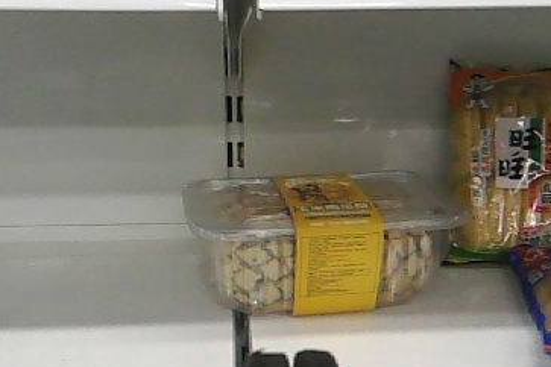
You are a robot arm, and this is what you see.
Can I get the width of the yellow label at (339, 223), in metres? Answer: about 0.072 m
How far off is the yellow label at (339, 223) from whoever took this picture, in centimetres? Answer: about 60.2 cm
